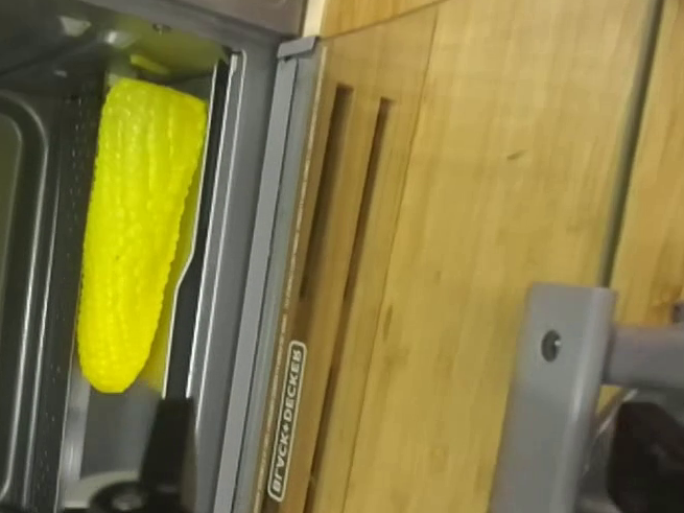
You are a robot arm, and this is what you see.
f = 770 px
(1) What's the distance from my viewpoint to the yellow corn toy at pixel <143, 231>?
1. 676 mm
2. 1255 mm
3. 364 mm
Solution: 3
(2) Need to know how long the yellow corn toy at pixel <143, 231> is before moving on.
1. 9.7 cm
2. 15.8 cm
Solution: 2
